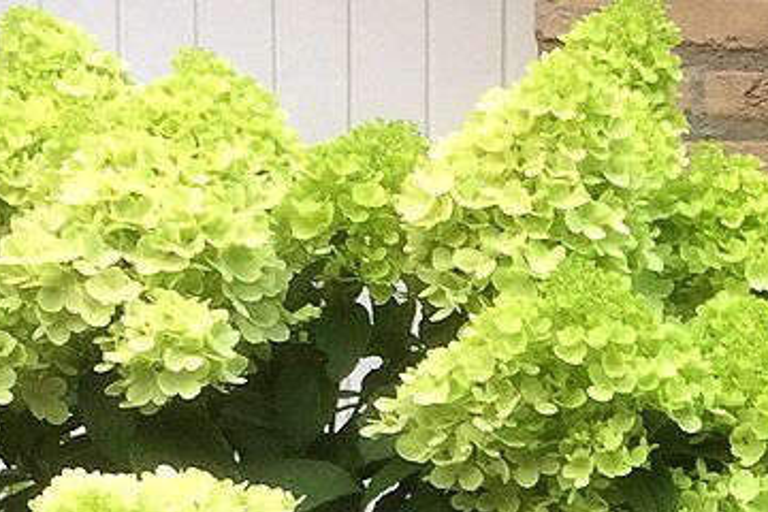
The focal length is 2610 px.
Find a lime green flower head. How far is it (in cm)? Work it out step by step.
Pixel: (542, 395)
Endpoints: (410, 459), (679, 327)
Span in the image = √((679 − 410)² + (459 − 327)²) = 300 px
Actual span ≈ 17.7 cm
Distance from the camera = focal length × actual span / span in the image = 2610 × 17.7 / 300 = 154.0 cm
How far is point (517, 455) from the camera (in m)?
1.56
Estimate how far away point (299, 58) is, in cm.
296.1
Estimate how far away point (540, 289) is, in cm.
157.3
